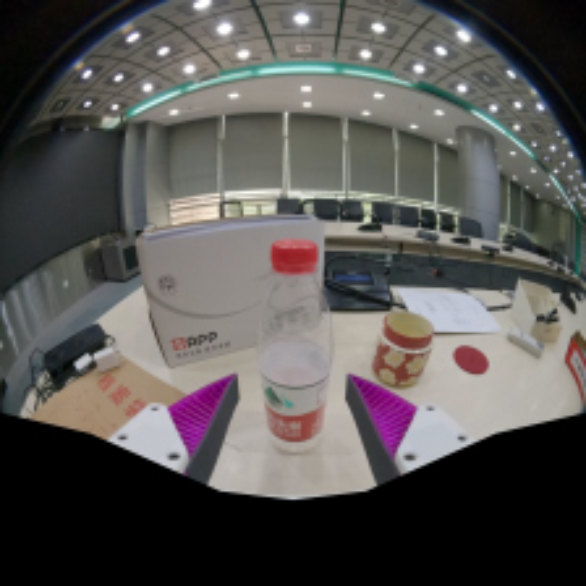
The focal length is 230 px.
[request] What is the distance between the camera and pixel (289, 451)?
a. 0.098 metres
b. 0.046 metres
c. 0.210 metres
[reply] c
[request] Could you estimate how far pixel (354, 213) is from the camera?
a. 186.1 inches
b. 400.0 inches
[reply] a
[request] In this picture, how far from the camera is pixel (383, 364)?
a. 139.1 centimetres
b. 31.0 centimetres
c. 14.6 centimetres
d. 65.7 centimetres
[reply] b
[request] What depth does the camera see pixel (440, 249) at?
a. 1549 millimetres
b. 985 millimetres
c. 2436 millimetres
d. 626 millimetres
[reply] a
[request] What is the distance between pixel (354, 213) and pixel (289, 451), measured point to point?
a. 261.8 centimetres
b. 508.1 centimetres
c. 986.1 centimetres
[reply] b
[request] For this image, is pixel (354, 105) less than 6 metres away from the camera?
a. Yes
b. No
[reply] a
